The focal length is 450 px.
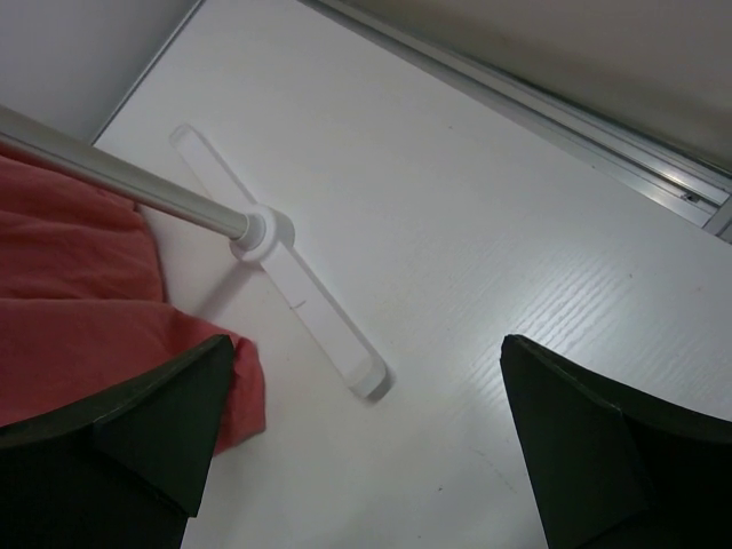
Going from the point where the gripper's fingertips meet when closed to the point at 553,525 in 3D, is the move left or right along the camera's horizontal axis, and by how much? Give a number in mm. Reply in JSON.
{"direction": "right", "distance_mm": 47}

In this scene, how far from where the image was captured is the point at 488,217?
0.358 meters

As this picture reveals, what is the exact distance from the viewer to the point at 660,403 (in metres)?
0.088

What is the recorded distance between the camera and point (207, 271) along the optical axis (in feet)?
1.500

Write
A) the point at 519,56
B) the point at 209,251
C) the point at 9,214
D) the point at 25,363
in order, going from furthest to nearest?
the point at 209,251, the point at 519,56, the point at 9,214, the point at 25,363

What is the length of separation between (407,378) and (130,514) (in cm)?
27.6

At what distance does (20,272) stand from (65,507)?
318mm

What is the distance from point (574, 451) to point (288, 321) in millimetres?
331

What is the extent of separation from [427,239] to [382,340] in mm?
91

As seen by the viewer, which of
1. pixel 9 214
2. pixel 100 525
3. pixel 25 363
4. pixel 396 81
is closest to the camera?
pixel 100 525

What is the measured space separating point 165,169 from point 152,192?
0.789 feet

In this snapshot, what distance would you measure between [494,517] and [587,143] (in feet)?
0.931

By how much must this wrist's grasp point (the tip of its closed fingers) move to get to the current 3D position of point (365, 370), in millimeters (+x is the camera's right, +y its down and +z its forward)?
(-4, 46, 190)

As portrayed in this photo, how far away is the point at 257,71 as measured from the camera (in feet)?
1.652

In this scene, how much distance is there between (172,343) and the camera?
1.306 ft

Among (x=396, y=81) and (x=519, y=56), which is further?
(x=396, y=81)

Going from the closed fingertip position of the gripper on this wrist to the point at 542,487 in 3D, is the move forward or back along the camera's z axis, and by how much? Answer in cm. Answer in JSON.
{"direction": "back", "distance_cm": 3.3}

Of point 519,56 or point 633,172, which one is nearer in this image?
point 633,172

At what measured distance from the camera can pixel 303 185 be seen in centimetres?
43.7

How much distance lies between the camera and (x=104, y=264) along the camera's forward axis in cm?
39.1

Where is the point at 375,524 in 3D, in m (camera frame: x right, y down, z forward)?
(0.001, 0.182, 0.333)

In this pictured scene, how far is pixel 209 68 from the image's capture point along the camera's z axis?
21.18 inches

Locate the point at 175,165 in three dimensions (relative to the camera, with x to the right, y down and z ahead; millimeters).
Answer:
(-230, -133, 518)

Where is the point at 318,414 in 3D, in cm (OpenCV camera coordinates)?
(-4.6, 11.1, 37.2)

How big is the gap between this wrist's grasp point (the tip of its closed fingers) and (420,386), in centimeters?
20.9

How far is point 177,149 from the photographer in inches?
19.44

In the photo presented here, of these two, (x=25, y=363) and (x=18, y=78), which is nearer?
(x=25, y=363)
